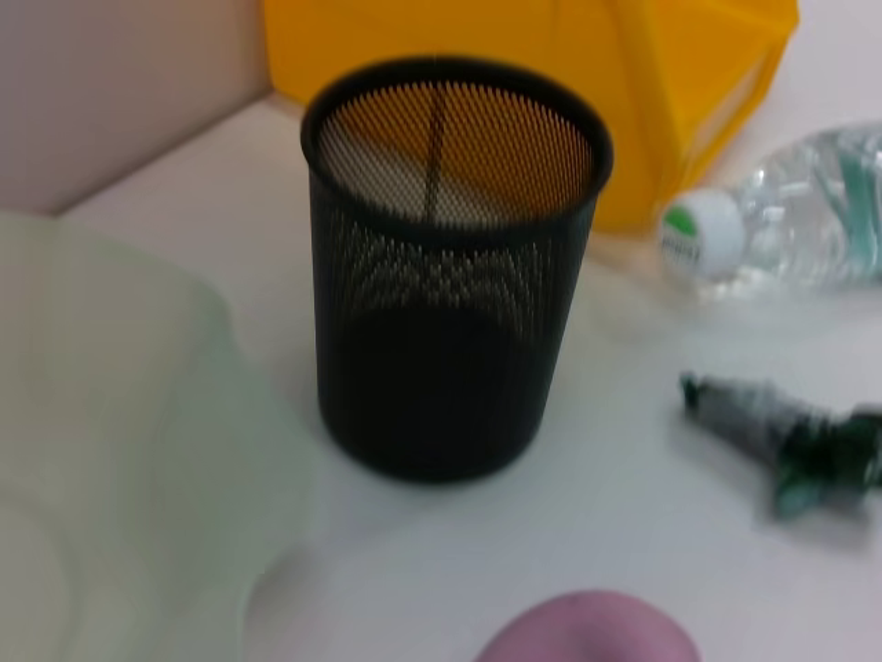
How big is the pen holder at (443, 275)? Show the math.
True size ≈ 12.9 cm
Opposite edges: (450, 59), (479, 476)
Size in the image = √((479 − 450)² + (476 − 59)²) = 418 px
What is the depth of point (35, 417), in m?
0.261
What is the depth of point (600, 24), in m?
0.298
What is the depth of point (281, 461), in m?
0.228
